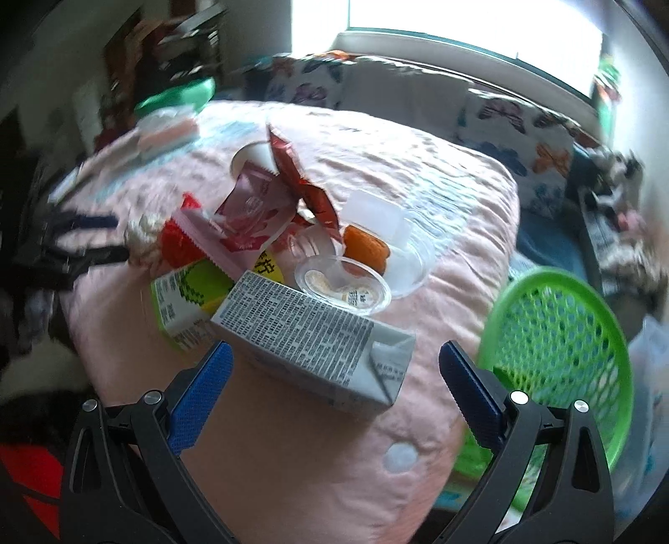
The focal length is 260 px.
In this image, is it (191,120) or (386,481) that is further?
(191,120)

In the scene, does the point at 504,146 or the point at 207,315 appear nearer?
the point at 207,315

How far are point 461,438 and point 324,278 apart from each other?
15.9cm

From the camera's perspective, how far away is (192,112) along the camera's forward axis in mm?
458

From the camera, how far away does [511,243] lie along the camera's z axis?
0.926 ft

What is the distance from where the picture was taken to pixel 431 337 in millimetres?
191

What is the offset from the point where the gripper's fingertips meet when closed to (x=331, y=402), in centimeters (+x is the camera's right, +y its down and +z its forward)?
(-0.4, 4.8, 2.0)

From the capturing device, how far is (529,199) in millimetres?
849

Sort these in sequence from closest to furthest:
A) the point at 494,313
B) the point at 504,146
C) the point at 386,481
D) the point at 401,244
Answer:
the point at 386,481 → the point at 494,313 → the point at 401,244 → the point at 504,146

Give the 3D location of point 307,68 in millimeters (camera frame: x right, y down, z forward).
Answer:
(-151, -1052, 1040)

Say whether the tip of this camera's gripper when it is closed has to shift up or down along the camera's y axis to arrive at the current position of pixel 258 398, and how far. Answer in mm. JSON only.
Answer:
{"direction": "down", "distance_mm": 53}

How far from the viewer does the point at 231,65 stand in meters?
1.441

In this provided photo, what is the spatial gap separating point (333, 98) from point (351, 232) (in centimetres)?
123.0

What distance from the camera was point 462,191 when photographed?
1.118 ft

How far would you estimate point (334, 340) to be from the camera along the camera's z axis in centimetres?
12.4

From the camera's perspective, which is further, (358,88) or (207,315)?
(358,88)

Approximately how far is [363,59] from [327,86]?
0.244 metres

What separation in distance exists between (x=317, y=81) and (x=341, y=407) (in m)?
1.401

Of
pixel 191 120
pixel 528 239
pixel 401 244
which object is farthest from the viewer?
pixel 528 239

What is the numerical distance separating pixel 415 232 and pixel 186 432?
0.886 ft

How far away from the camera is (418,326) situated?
198mm

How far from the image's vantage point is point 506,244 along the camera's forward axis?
0.900 feet

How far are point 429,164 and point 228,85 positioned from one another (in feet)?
6.288

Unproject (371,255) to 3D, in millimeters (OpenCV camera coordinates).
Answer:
(30, -12, 215)

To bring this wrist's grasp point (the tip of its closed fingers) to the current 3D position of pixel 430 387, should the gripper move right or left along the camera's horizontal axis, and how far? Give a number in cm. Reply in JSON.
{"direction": "right", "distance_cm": 6.7}

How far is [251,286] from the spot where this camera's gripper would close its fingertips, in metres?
0.059

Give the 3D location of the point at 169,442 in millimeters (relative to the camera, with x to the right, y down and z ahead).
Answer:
(-49, 51, 51)
